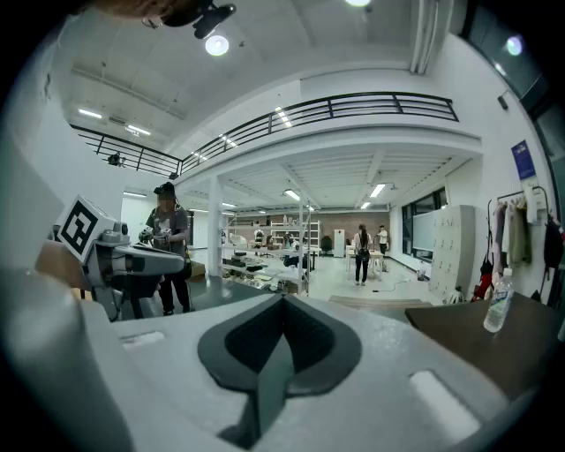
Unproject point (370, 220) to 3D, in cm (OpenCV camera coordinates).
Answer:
(419.4, -38.2, 578.6)

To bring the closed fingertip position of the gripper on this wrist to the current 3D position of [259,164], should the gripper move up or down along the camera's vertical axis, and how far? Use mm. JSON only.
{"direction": "up", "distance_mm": 1278}

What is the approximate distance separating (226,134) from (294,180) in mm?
2239

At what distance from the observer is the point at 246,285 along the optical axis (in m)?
2.49

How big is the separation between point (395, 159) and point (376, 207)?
12.803 feet

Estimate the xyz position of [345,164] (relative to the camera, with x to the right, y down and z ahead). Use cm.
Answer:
(144.1, -146.8, 276.2)

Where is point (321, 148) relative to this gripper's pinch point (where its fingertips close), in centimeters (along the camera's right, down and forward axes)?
(61.1, -129.6, 176.8)

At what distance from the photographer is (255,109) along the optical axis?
122.41 inches

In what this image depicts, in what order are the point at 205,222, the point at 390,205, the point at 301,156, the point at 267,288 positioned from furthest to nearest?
the point at 205,222 > the point at 390,205 > the point at 267,288 > the point at 301,156

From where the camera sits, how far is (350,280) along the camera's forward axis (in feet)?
11.42

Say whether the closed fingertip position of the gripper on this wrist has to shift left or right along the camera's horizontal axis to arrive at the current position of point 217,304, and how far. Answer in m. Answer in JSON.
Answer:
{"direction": "left", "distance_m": 0.952}

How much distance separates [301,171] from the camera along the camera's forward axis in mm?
3272

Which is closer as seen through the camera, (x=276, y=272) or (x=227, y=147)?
(x=276, y=272)

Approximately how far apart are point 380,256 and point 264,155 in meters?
3.87

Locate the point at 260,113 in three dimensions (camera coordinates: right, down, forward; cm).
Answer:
(-66.1, -341.1, 323.8)

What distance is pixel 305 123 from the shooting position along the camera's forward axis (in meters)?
2.24

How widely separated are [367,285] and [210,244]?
4030 millimetres

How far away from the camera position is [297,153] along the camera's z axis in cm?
202.8

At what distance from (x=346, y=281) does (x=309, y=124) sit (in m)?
3.81

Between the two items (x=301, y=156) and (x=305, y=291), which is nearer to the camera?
(x=301, y=156)

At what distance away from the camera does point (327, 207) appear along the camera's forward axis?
6551 millimetres

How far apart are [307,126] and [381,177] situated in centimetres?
274.6

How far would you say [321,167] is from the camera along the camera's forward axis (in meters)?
3.00

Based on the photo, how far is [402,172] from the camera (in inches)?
104.18

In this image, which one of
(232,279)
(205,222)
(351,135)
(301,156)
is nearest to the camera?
(351,135)

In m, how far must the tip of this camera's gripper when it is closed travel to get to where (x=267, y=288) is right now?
2.73

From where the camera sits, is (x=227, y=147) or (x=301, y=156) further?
(x=227, y=147)
